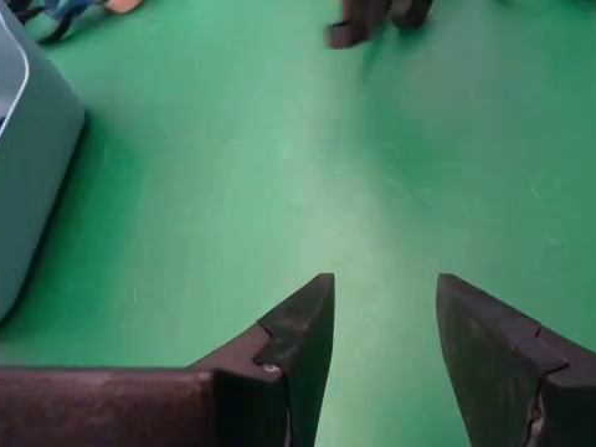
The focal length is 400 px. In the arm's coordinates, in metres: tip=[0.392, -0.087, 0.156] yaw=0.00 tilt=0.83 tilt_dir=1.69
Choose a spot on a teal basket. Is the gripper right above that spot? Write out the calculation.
Teal basket: at (29, 144)
Spot straight below the gripper: (397, 373)
Offset right in the picture ≈ -0.269 m
Offset up in the picture ≈ 0.162 m
Picture right, in the arm's axes = (cos(yaw), sin(yaw)) = (cos(0.00), sin(0.00)) = (1.000, 0.000)
Picture up, in the arm's axes = (-sin(yaw), cos(yaw)) = (0.000, 1.000)
Move = offset right * picture right + offset up * picture up = -0.269 * (1.000, 0.000) + 0.162 * (0.000, 1.000) = (-0.269, 0.162) m
New position = tip + move = (0.392, -0.087) + (-0.269, 0.162) = (0.123, 0.075) m
Length of the move = sqrt((-0.269)^2 + 0.162^2) = 0.314 m
Lined up (within 0.02 m)? 0.314 >= 0.02, so no
